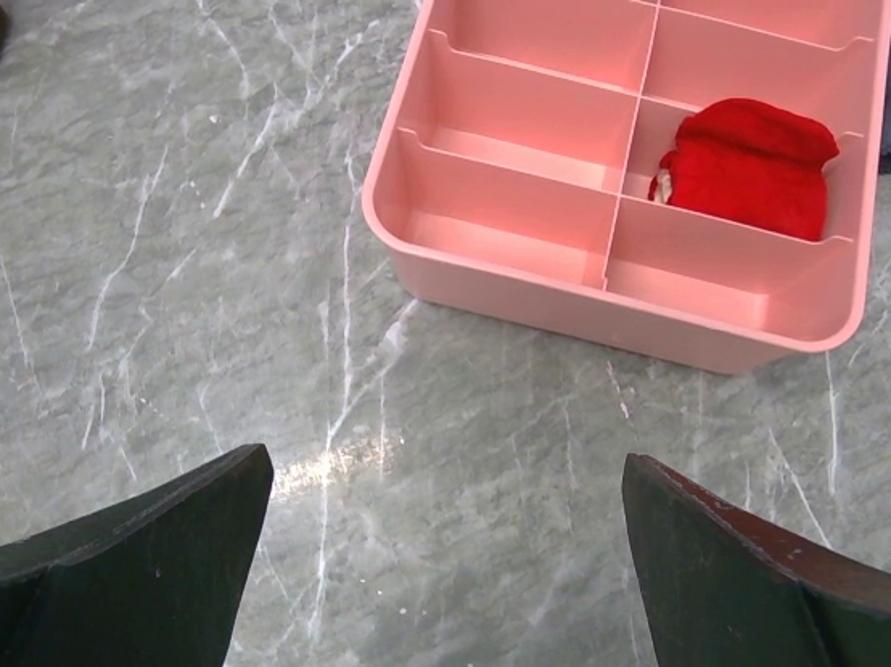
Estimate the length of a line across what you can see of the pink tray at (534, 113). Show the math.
Physical size ≈ 24.3 cm
Edge pixels: (365, 186), (874, 186)
Apparent size = 874 − 365 = 509 px
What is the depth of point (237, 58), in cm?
39.5
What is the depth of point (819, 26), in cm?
37.2
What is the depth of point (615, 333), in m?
0.331
